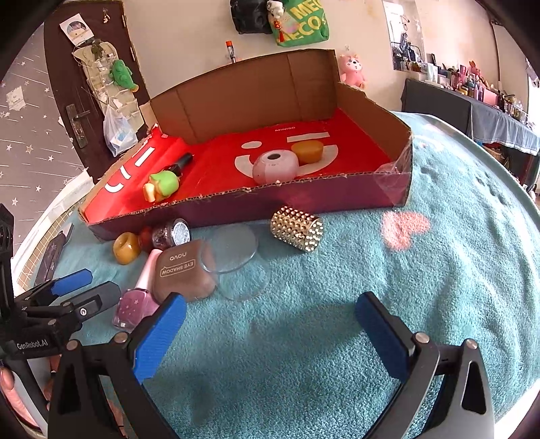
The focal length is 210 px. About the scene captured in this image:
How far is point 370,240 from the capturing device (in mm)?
137

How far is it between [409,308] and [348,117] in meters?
0.268

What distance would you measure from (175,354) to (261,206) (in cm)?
12.4

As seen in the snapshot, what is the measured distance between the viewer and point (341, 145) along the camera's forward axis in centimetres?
24.0

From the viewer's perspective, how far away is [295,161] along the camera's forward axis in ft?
0.642

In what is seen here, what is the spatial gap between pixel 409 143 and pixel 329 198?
0.072m

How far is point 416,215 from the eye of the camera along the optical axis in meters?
0.143

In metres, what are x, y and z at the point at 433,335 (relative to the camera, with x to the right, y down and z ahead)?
(0.091, 0.057, 0.079)

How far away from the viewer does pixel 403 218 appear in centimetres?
14.4

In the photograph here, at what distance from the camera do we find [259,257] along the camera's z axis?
5.95 inches

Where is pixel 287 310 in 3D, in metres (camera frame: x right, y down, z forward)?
(0.010, 0.045, 0.117)

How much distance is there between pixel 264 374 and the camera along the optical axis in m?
0.092

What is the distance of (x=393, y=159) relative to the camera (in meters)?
0.145

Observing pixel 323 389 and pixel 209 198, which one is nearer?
pixel 323 389

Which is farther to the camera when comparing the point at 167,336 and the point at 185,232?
the point at 185,232

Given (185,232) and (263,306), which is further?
(185,232)

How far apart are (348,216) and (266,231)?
0.068m

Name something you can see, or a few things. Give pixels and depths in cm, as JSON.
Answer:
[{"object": "teal blanket", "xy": [338, 355], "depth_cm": 9.2}, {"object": "cardboard tray", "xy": [304, 199], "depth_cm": 15.0}, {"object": "green-and-yellow toy", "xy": [162, 186], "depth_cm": 21.9}]
